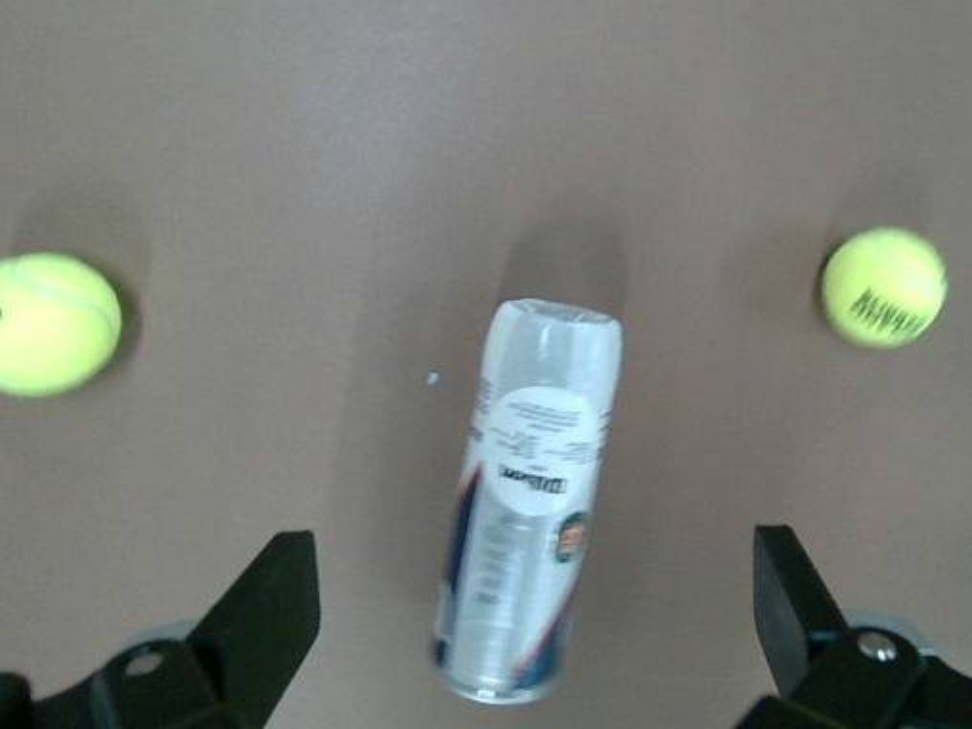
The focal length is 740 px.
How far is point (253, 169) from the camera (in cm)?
40.5
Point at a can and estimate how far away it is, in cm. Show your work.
Location: (550, 370)
Edges: (459, 491), (589, 515)
Size in pixels = √((589 - 459)² + (515 - 491)²) = 132 px
True size ≈ 7.1 cm
Distance = focal length · true size / size in pixels = 740 · 7.1 / 132 = 39.8 cm
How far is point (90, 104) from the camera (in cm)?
38.5
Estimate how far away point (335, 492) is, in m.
0.438
